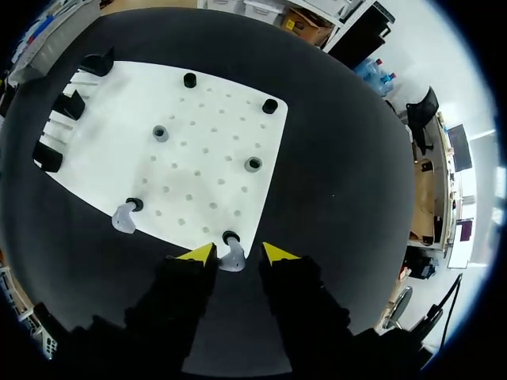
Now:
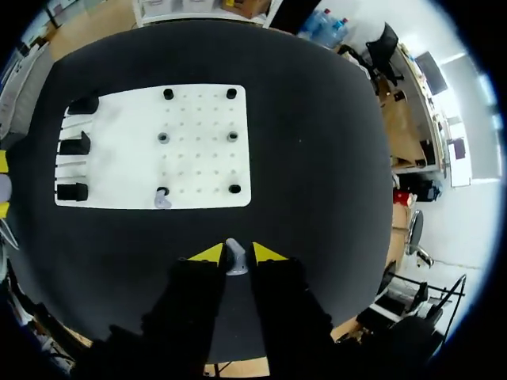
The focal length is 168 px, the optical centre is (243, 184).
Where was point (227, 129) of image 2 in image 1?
[249, 151]
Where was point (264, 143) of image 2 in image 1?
[290, 186]
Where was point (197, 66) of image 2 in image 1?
[238, 62]
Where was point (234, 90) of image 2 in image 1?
[275, 104]
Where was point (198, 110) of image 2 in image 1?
[220, 113]
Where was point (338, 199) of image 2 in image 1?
[349, 275]
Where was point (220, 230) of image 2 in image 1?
hidden
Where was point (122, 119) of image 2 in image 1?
[126, 92]
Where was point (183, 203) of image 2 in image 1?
[155, 230]
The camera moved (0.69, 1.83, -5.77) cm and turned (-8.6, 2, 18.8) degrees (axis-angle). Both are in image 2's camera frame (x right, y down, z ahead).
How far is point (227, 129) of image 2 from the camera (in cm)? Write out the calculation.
In image 1: (249, 151)
Lens distortion: small
Corrected for the turn = (249, 151) rotated by (8.6, -2, -18.8) degrees = (228, 125)
Parallax in y = 125 - 129 = -4 px, too small to triangulate
Estimated depth ≈ 19.2 cm
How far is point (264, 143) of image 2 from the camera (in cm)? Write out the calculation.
In image 1: (290, 186)
Lens distortion: small
Corrected for the turn = (290, 186) rotated by (8.6, -2, -18.8) degrees = (279, 147)
Parallax in x = 279 - 264 = 15 px
Pixels from centre = 279 - 243 = 36 px
Depth = (focal length × move right - pixels from centre × move ahead) / parallax = (168 × 0.69 - 36 × (-5.77)) / 15 = (115.92 - (-207.72)) / 15 = 323.64 / 15 = 21.6 cm
